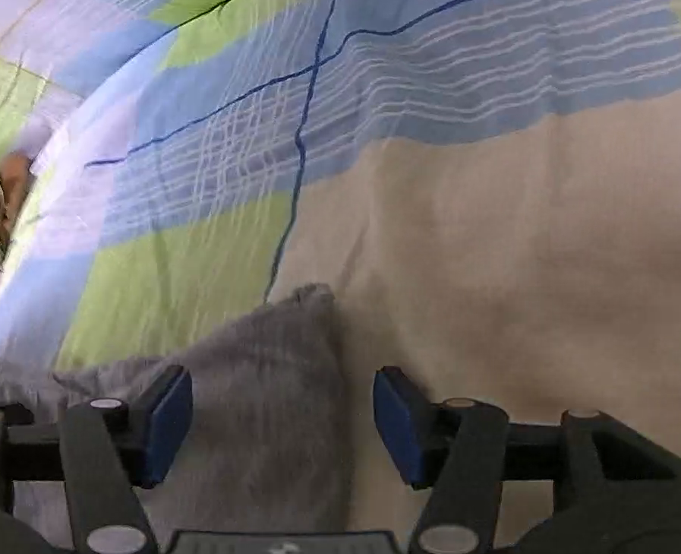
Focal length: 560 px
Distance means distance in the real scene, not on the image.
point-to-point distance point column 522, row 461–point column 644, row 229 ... 7.1 centimetres
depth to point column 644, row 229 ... 12.5 centimetres
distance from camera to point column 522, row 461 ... 8.8 centimetres
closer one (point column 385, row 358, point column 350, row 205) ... point column 385, row 358
